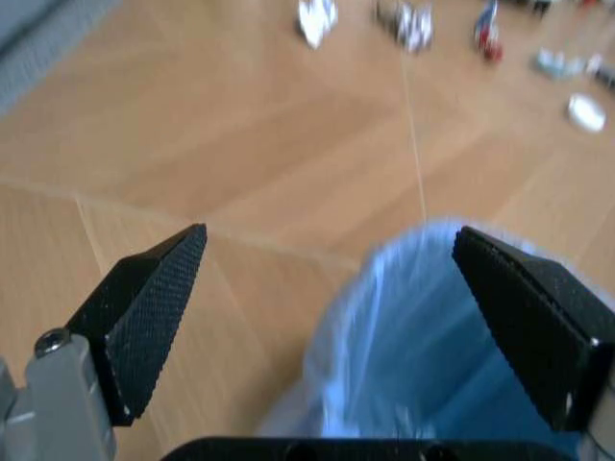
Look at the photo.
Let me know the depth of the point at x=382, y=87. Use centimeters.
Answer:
Its depth is about 74.4 cm.
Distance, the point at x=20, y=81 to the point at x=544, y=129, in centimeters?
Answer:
My estimate is 112.8 cm.
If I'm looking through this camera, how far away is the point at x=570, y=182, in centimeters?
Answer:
It's 66.8 cm away.
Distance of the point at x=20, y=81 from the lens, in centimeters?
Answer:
Its depth is about 58.9 cm.
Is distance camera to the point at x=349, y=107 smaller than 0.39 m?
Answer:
No.
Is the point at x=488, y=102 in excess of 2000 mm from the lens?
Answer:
No.
